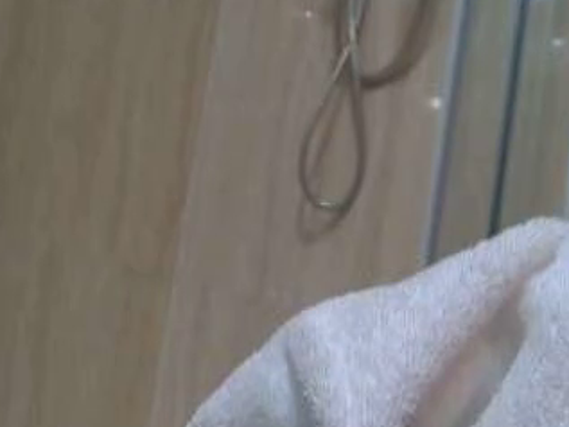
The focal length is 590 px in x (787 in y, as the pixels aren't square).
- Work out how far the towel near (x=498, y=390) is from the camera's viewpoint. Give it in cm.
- The camera sees the towel near (x=498, y=390) at a depth of 20.3 cm.
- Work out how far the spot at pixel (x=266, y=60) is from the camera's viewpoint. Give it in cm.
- The camera sees the spot at pixel (x=266, y=60) at a depth of 135.2 cm.
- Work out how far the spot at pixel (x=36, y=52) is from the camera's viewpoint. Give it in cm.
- The camera sees the spot at pixel (x=36, y=52) at a depth of 113.4 cm.
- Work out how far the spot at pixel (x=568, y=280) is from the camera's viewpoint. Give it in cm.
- The camera sees the spot at pixel (x=568, y=280) at a depth of 20.8 cm.
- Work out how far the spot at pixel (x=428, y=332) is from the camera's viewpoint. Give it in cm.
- The camera sees the spot at pixel (x=428, y=332) at a depth of 20.5 cm.
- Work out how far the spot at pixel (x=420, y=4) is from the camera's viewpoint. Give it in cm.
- The camera sees the spot at pixel (x=420, y=4) at a depth of 114.4 cm.
